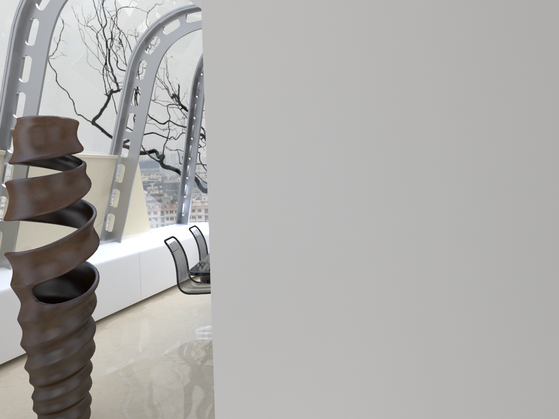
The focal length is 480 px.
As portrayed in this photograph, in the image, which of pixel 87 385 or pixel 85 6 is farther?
pixel 85 6

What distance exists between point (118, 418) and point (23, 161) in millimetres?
1644

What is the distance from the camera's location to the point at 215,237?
11.3 inches

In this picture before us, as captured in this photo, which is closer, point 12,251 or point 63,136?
point 63,136

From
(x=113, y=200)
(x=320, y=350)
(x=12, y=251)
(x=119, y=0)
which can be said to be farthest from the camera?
(x=113, y=200)

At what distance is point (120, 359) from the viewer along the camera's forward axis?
3.95 metres

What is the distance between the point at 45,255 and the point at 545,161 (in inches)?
107

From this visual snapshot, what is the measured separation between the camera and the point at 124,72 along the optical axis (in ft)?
17.4

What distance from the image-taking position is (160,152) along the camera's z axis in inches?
254

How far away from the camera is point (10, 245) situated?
13.5 feet

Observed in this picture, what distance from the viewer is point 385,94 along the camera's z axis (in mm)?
255

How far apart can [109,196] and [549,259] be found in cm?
576

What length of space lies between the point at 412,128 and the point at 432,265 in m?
0.07

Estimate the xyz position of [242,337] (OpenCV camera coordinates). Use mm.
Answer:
(-22, 76, 287)

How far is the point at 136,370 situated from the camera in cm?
371

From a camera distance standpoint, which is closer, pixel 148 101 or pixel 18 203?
pixel 18 203

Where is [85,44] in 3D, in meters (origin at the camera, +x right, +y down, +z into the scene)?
(-1.85, -1.58, 4.62)

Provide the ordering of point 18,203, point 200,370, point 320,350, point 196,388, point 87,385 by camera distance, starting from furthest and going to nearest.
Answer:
point 200,370 > point 196,388 > point 87,385 > point 18,203 > point 320,350

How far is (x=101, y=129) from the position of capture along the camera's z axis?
205 inches

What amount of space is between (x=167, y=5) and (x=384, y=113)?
5.26 metres

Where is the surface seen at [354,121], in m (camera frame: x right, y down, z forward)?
(0.04, -0.05, 0.26)

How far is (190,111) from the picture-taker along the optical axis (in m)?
6.86

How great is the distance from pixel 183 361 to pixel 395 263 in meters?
3.89
